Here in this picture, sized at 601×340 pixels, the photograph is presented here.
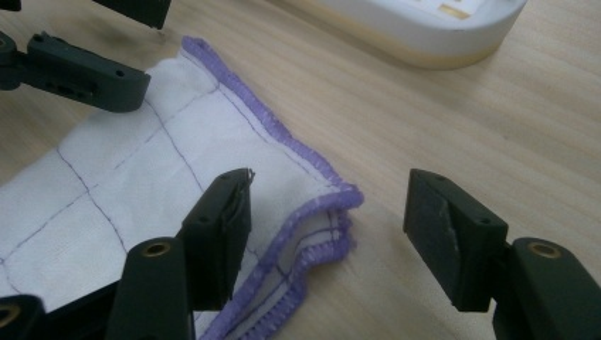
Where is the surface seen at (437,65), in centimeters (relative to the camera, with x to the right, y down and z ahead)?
(6.5, -4.9, 14.4)

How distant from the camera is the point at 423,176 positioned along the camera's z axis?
0.295 ft

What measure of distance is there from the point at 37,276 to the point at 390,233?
0.137 meters

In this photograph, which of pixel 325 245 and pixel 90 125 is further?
pixel 90 125

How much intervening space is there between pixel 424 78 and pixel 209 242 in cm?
12.8

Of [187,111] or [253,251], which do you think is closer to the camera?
[253,251]

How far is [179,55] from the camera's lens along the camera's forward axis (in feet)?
0.542

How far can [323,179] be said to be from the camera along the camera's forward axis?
10.2cm

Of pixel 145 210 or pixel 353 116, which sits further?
pixel 353 116

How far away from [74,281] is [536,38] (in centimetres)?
22.4

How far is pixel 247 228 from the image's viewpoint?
8.7 centimetres

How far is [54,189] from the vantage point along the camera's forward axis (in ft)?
0.488

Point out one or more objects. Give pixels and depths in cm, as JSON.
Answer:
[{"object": "cloth", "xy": [128, 184], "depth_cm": 13.0}]

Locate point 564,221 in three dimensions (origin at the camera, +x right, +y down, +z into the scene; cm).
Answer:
(10.0, 2.0, 11.5)

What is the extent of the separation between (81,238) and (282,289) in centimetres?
8.6

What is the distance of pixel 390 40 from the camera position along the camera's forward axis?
0.146 m

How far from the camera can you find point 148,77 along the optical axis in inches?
5.27

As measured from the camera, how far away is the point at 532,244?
0.210ft
